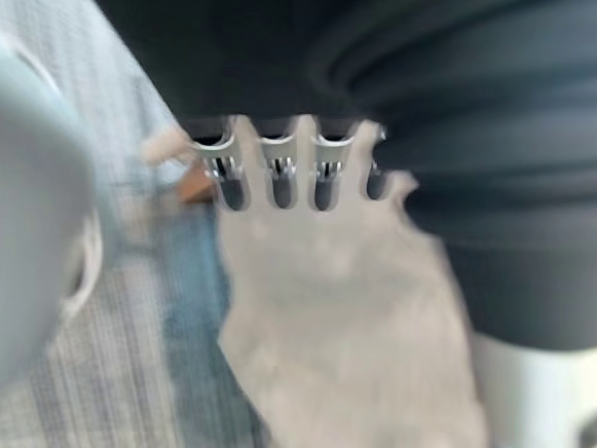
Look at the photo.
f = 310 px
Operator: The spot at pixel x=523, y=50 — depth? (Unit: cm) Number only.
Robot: 4.7
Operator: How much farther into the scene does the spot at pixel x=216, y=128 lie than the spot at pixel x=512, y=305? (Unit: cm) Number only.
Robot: 3.4
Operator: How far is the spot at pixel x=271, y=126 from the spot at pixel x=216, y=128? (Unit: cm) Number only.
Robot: 2.2
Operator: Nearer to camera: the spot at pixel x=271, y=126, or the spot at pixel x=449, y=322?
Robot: spot at pixel x=271, y=126
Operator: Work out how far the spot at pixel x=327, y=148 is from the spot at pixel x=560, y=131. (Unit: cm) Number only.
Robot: 9.4
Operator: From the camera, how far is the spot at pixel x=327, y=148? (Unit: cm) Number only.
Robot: 13.8
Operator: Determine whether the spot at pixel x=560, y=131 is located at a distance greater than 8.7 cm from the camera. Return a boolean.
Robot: False
